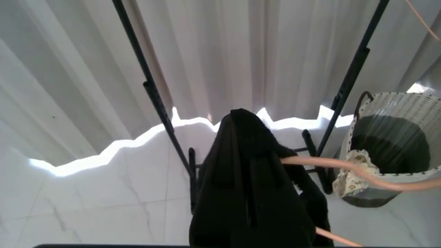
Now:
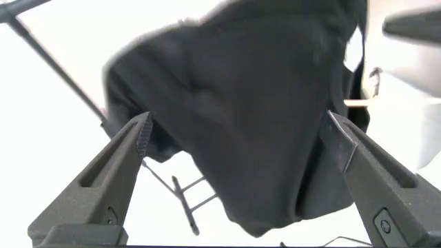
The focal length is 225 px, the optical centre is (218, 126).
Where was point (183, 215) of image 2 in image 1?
[188, 190]
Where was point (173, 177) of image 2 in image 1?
[189, 149]
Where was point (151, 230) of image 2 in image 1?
[155, 192]
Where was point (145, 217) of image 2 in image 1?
[153, 177]
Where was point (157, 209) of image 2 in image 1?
[166, 174]
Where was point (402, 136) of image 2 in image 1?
out of view
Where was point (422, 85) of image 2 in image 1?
out of view
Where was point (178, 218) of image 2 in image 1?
[182, 191]
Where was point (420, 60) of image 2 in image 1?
out of view
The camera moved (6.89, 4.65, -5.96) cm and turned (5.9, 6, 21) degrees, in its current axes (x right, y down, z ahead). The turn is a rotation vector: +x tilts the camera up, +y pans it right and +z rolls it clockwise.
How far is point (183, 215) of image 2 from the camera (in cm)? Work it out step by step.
In image 1: (188, 190)
Lens distortion: small
Corrected for the turn = (188, 190) rotated by (-5.9, -6, -21) degrees = (193, 228)
Shift in y = 228 − 215 = 13 px
Pixels from centre = 228 − 126 = 102 px
Depth = (focal length × move down − pixels from centre × move ahead) / shift = (225 × 4.65 − 102 × (-5.96)) / 13 = (1046.25 − (-607.92)) / 13 = 1654.17 / 13 = 127.2 cm
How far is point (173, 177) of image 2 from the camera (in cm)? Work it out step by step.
In image 1: (189, 149)
Lens distortion: small
Corrected for the turn = (189, 149) rotated by (-5.9, -6, -21) degrees = (179, 186)
Shift in y = 186 − 177 = 9 px, too small to triangulate
Estimated depth ≈ 140.7 cm
